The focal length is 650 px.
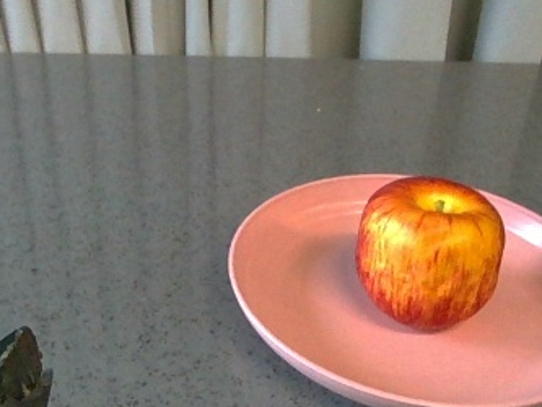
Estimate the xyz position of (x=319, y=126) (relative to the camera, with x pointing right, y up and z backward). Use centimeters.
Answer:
(4.2, 6.7, -56.7)

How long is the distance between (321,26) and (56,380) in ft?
1.756

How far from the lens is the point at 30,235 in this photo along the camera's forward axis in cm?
39.9

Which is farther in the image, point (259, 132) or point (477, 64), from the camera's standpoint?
point (477, 64)

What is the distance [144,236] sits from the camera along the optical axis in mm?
402

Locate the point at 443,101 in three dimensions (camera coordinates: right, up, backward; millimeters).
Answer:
(164, 97, -626)

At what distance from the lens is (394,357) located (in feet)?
1.019

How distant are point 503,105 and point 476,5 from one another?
0.167m

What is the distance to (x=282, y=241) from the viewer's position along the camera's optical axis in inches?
14.80

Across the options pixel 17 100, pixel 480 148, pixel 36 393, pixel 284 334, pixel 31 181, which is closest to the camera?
pixel 36 393

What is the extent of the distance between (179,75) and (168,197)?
10.17 inches

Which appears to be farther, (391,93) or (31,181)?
(391,93)

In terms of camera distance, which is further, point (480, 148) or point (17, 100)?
point (17, 100)

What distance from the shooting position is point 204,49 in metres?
0.728

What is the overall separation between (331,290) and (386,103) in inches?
12.19

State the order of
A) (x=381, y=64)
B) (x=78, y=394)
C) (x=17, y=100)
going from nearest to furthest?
(x=78, y=394)
(x=17, y=100)
(x=381, y=64)

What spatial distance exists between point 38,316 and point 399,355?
183 millimetres

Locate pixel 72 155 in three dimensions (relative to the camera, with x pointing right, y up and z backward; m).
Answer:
(-0.154, 0.037, -0.499)

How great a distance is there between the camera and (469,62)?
732 mm

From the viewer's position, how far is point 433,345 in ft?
1.046

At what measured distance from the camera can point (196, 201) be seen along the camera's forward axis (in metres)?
0.443

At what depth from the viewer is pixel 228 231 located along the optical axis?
40.8 centimetres

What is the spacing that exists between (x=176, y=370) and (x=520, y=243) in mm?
210
